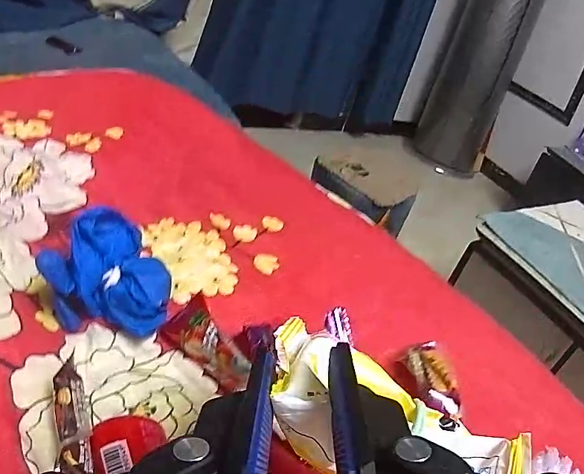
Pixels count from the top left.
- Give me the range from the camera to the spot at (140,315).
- approx. 23.8 centimeters
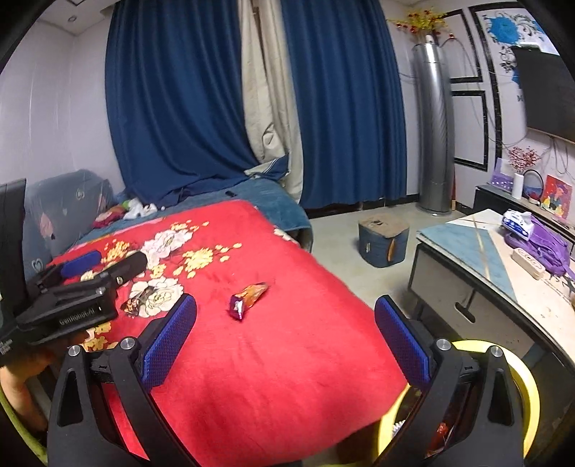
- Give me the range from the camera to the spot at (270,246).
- approx. 42.9 centimeters
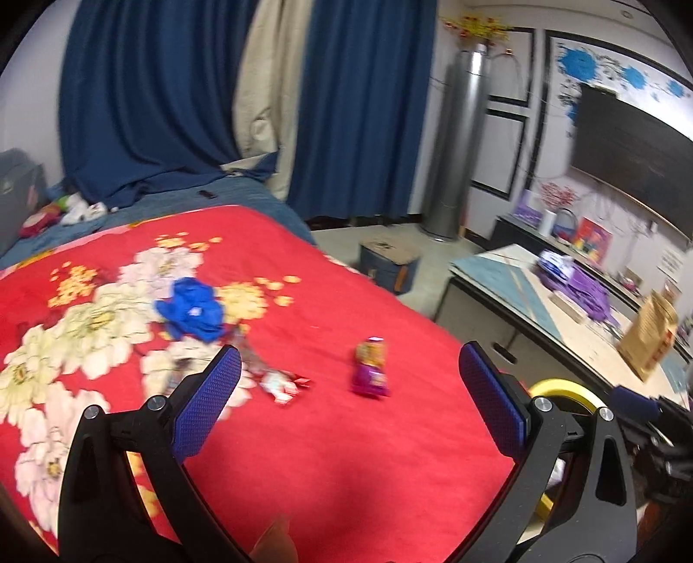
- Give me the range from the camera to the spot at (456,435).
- approx. 19.2 centimeters
